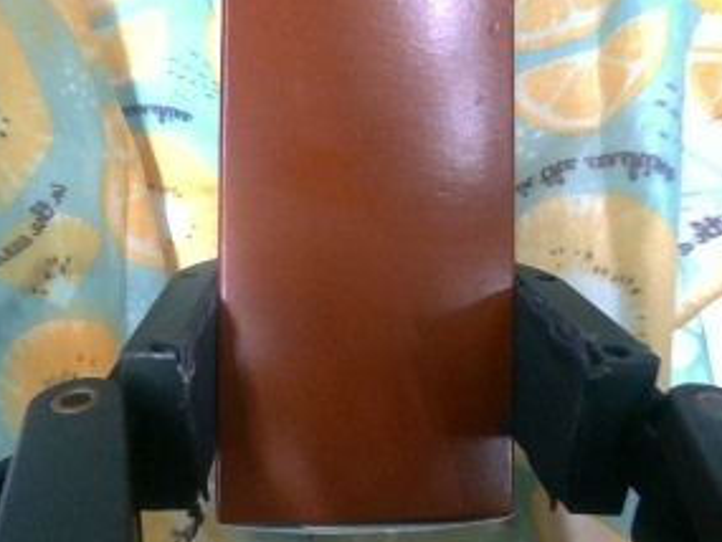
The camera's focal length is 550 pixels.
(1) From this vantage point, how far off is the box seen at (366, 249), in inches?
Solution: 3.5 in
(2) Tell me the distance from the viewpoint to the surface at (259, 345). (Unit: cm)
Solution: 8.6 cm
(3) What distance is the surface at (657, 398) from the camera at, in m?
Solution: 0.073 m
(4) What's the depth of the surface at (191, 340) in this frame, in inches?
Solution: 2.8 in
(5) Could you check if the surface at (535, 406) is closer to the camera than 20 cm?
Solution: Yes
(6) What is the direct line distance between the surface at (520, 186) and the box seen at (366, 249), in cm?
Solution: 5.9 cm
